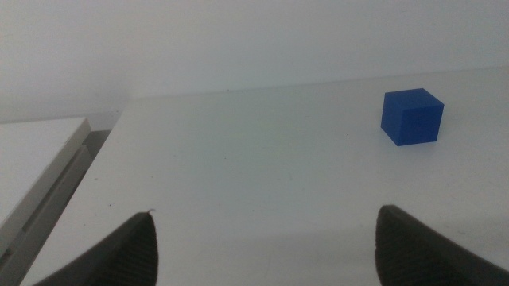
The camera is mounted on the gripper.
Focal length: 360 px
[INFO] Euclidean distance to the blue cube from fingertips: 0.35 m
